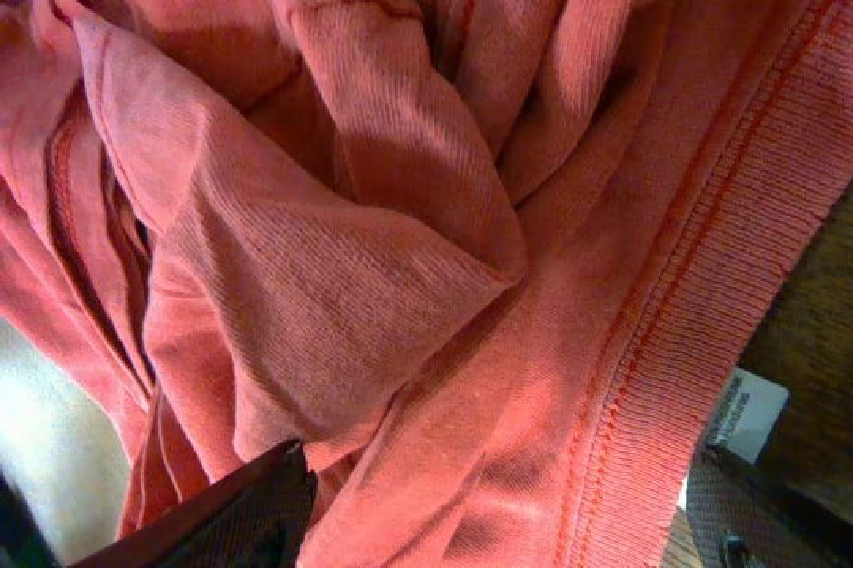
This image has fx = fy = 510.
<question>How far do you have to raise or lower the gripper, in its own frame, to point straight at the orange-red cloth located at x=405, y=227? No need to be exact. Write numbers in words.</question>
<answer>Up: five centimetres</answer>
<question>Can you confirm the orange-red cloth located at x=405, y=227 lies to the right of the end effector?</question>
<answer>No</answer>
